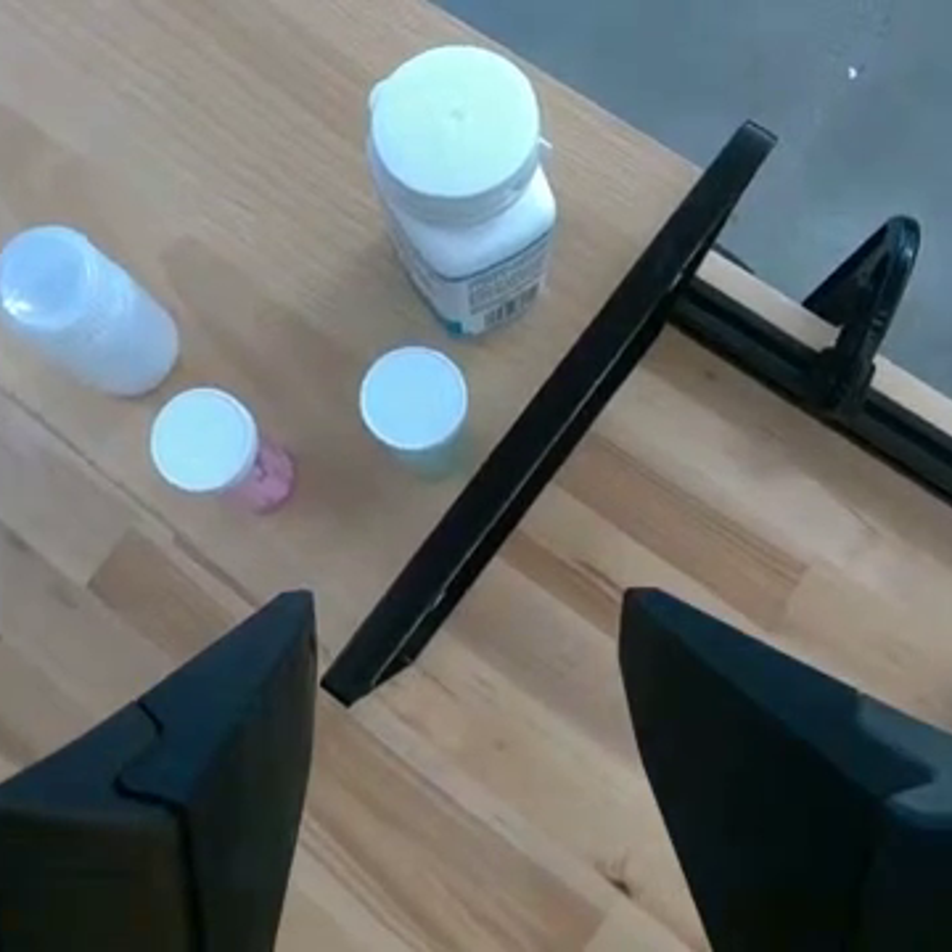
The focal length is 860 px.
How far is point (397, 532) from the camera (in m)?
0.269
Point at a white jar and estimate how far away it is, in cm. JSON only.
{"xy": [456, 117], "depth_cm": 19.8}
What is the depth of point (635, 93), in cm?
136.3
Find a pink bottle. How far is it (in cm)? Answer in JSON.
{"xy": [215, 458], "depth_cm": 21.3}
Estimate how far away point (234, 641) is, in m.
0.090
